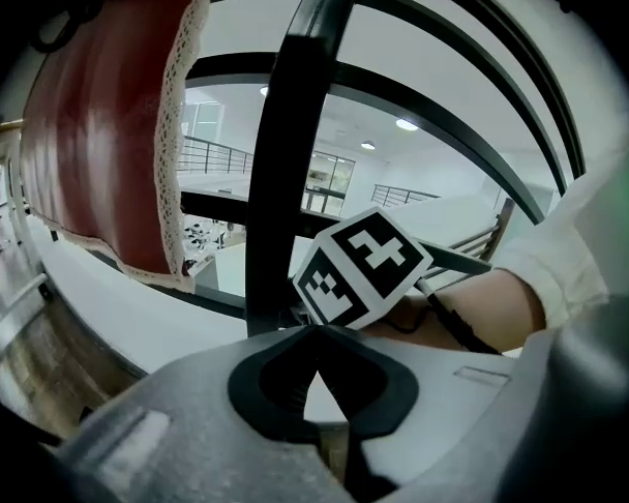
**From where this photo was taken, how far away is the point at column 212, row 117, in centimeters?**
The point at column 212, row 117 sits about 317.1 centimeters away.

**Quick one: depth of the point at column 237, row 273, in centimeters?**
The camera is 201.1 centimeters from the point at column 237, row 273.

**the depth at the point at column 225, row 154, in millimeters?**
The camera is 4128 millimeters from the point at column 225, row 154.

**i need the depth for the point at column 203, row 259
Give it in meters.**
That's 4.243 meters.

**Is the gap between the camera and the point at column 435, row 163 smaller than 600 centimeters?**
yes

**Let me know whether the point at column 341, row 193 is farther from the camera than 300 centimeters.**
yes

